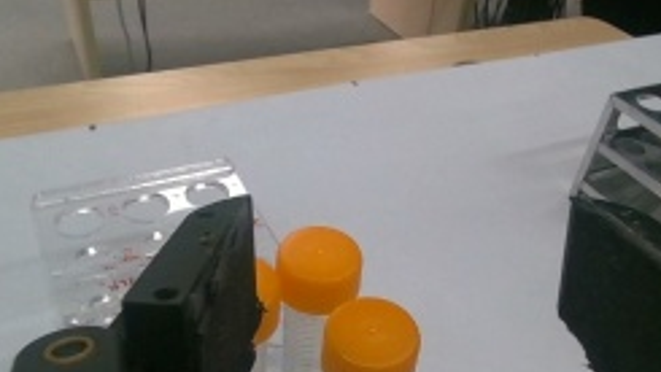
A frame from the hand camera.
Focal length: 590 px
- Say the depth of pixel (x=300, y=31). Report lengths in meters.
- 2.214m
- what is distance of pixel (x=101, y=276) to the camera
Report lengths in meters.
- 0.199m
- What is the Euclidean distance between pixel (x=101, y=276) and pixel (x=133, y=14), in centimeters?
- 151.9cm
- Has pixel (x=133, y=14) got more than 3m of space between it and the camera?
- No
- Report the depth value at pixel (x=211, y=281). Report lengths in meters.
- 0.079m
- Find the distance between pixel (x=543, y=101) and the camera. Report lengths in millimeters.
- 485mm
